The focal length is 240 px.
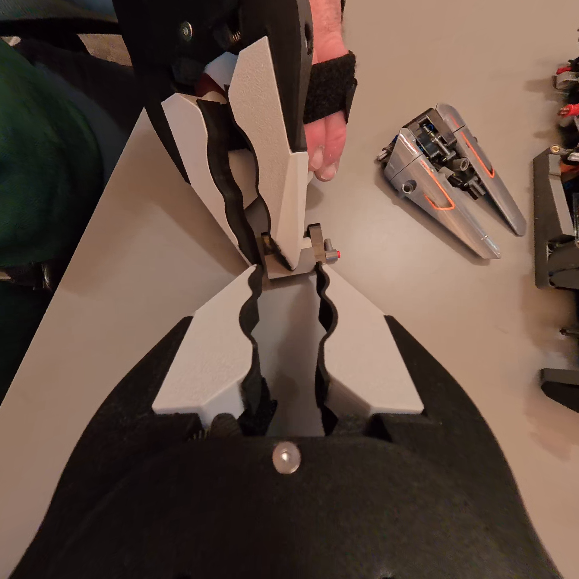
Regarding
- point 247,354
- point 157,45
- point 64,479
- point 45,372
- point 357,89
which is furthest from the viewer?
point 357,89

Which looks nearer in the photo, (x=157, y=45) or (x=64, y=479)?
(x=64, y=479)

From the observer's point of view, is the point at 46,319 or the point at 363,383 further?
the point at 46,319

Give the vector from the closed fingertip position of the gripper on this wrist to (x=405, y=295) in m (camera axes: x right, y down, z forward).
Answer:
(0.078, 0.019, 0.011)

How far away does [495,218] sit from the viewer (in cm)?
17.4

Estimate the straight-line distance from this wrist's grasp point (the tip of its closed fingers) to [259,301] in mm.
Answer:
33

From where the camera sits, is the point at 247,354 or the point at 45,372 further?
the point at 45,372

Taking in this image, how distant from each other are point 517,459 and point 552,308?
0.319 ft

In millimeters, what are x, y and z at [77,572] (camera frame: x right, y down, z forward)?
(-32, 42, 36)

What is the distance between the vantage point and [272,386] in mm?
154

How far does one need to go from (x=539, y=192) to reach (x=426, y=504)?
8.96 inches

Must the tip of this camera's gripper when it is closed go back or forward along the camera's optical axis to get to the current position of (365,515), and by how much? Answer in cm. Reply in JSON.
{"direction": "back", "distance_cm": 11.0}

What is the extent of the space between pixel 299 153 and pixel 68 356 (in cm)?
18.9

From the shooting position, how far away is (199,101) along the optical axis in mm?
119

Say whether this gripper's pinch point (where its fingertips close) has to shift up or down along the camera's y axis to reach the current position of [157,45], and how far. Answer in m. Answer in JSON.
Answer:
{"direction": "up", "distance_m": 0.094}

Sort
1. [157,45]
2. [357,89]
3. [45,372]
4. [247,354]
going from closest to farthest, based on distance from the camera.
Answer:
[247,354], [157,45], [45,372], [357,89]

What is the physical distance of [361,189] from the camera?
0.591 feet

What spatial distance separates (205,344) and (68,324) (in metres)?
0.15

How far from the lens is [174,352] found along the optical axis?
0.254ft

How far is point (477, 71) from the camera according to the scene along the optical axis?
0.654 feet

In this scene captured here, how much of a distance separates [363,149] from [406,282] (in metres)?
0.11

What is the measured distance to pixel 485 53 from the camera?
0.20 meters

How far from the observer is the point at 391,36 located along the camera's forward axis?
208mm

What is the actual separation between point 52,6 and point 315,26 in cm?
41.5

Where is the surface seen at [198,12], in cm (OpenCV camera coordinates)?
(-3.6, -10.9, 9.5)

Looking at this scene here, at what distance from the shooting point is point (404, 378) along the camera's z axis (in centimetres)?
7.0

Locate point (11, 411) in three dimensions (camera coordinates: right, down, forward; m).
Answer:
(-0.174, 0.077, 0.152)
